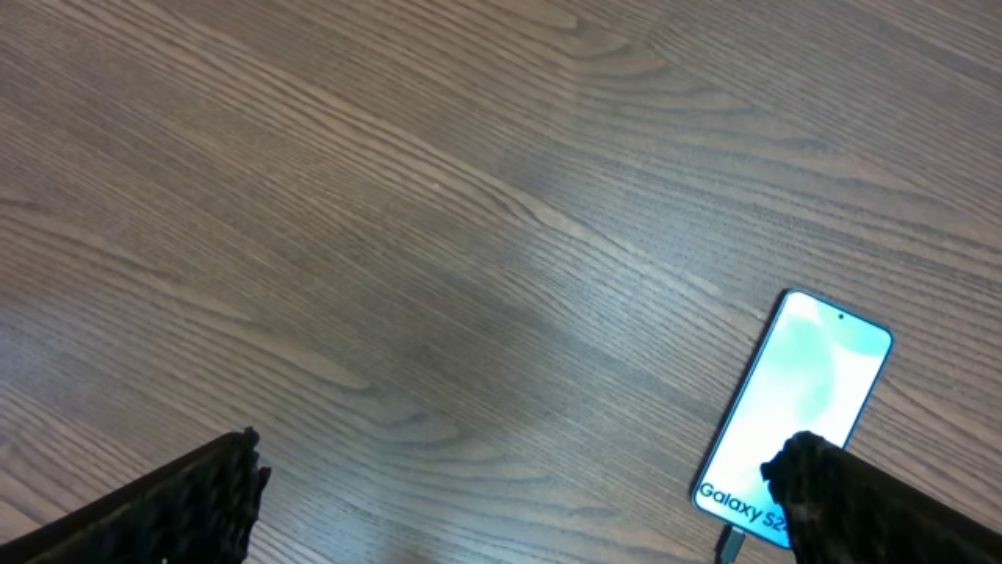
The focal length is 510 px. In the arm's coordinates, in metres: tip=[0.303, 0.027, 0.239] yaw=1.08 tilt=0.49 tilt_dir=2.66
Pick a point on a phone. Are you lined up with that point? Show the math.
Phone: at (822, 353)
Spot straight below the gripper: (503, 345)
Error right in the picture ≈ 0.208 m
Error up in the picture ≈ -0.002 m
Picture right, in the arm's axes = (cos(yaw), sin(yaw)) = (cos(1.08), sin(1.08)) = (0.471, 0.882)
Picture up, in the arm's axes = (-sin(yaw), cos(yaw)) = (-0.882, 0.471)
Move = error right × picture right + error up × picture up = 0.208 × (0.471, 0.882) + (-0.002) × (-0.882, 0.471) = (0.100, 0.183) m
Target = tip + move = (0.303, 0.027) + (0.100, 0.183) = (0.403, 0.210) m
Length of the move = √(0.100² + 0.183²) = 0.209 m
Lined up (within 0.02 m)? 0.209 ≥ 0.02, so no
